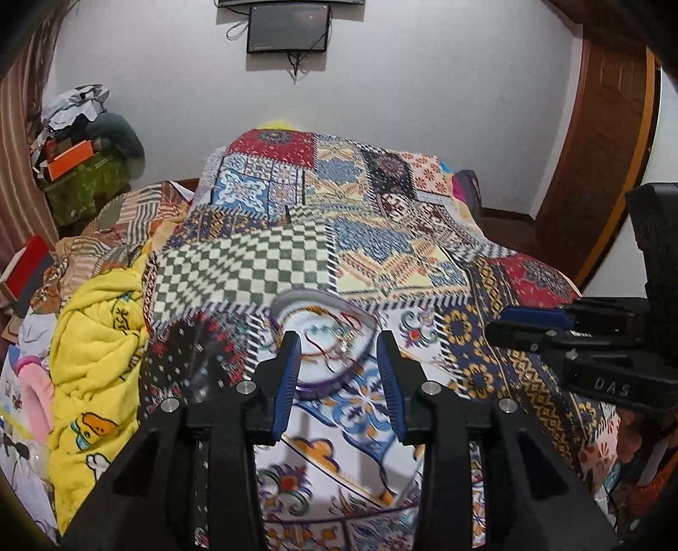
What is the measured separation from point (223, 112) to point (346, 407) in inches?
58.86

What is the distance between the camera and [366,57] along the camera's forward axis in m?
1.013

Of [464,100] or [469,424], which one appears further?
[464,100]

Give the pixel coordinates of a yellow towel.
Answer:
(98, 339)

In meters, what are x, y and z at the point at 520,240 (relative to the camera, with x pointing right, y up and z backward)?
(1.392, 0.250, -1.657)

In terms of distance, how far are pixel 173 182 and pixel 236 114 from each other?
0.665m

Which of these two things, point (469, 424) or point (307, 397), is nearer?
point (469, 424)

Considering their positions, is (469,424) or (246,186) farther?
(246,186)

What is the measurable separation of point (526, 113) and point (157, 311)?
85.48 inches

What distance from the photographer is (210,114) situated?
110.8 centimetres

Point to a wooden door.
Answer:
(602, 148)

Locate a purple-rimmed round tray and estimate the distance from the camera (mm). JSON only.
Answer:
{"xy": [297, 302], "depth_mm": 241}

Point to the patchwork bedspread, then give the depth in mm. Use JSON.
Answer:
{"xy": [407, 254], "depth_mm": 331}

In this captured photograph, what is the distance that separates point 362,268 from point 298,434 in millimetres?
196

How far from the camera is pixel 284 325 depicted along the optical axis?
22.3 cm

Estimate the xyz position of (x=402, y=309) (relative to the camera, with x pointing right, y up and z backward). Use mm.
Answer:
(70, -40, -283)

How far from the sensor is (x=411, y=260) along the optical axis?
0.325 meters

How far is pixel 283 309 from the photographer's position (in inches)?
9.11

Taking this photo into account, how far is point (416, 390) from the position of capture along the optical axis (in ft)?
0.255

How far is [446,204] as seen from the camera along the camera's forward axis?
0.706m

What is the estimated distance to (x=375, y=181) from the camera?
658 mm
